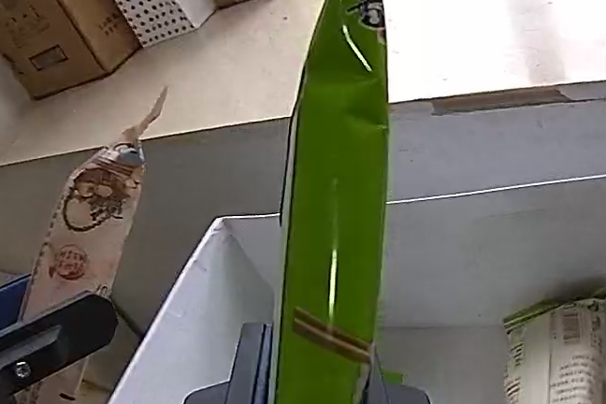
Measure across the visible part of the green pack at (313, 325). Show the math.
True size ≈ 1.4 cm
Edges: (277, 323), (374, 330)
Apparent size = √((374 - 277)² + (330 - 323)²) = 97 px
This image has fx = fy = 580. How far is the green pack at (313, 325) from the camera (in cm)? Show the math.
Distance = focal length × true size / apparent size = 580 × 1.4 / 97 = 8.4 cm
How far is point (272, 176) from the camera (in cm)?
48.3
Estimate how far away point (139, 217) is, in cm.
63.5
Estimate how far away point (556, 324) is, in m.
0.288
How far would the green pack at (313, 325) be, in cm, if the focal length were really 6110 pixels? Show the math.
Distance = focal length × true size / apparent size = 6110 × 1.4 / 97 = 88.2 cm
